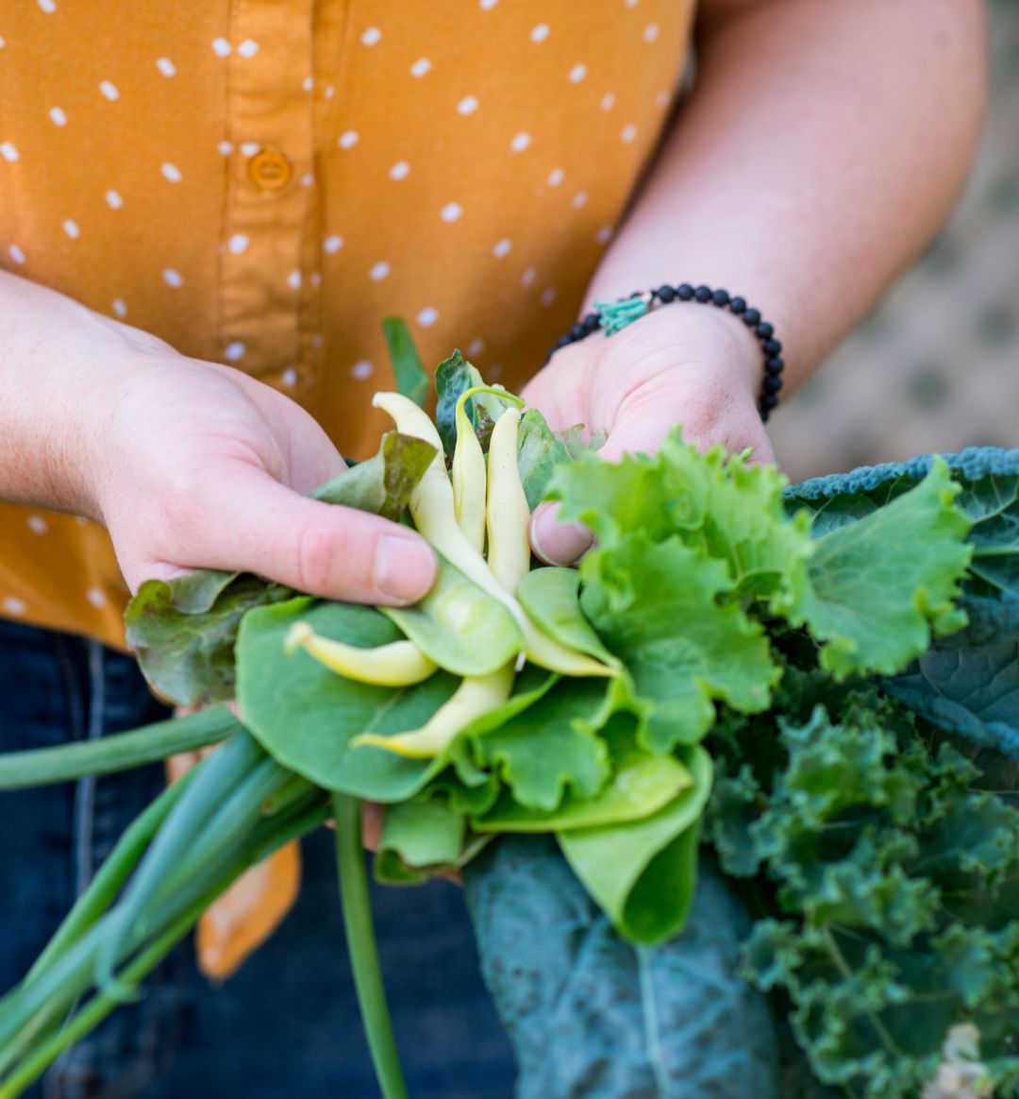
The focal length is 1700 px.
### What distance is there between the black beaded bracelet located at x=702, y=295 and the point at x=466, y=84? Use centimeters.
The distance is about 10.4 cm.

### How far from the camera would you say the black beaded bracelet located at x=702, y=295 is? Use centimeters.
It's about 56.9 cm away.

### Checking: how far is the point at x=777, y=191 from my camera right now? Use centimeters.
About 61.7 cm.

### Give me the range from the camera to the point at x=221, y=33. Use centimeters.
Roughly 50.3 cm from the viewpoint.

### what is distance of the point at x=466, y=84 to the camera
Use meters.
0.548 m from the camera.

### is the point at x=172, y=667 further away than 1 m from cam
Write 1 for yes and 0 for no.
0

